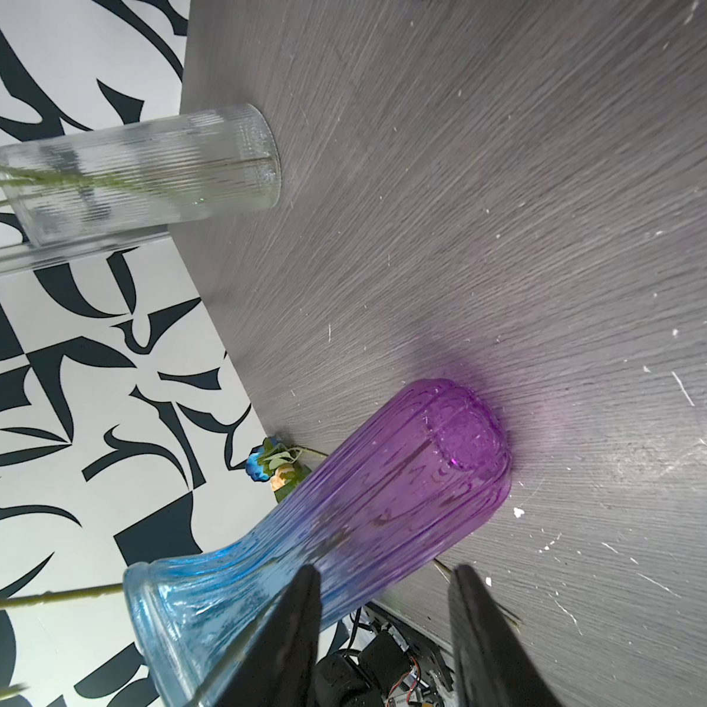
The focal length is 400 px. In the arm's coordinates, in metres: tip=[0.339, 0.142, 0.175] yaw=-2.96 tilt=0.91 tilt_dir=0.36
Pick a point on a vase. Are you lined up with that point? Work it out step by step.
Vase: at (395, 477)
Where the gripper would land if lowered vertically: (664, 342)
Offset right in the image: about -0.083 m
Offset up in the image: about -0.100 m
Image right, in the arm's axes = (cos(yaw), sin(yaw)) = (cos(-2.96), sin(-2.96)) = (-0.984, -0.181)
Image up, in the arm's axes = (-sin(yaw), cos(yaw)) = (0.181, -0.984)
Move = offset right * image right + offset up * image up = -0.083 * (-0.984, -0.181) + (-0.100) * (0.181, -0.984) = (0.064, 0.113) m
Target = tip + move = (0.339, 0.142) + (0.064, 0.113) = (0.403, 0.255) m
Length of the move = sqrt(0.064^2 + 0.113^2) = 0.130 m
Lined up (within 0.02 m)? 0.130 >= 0.02, so no
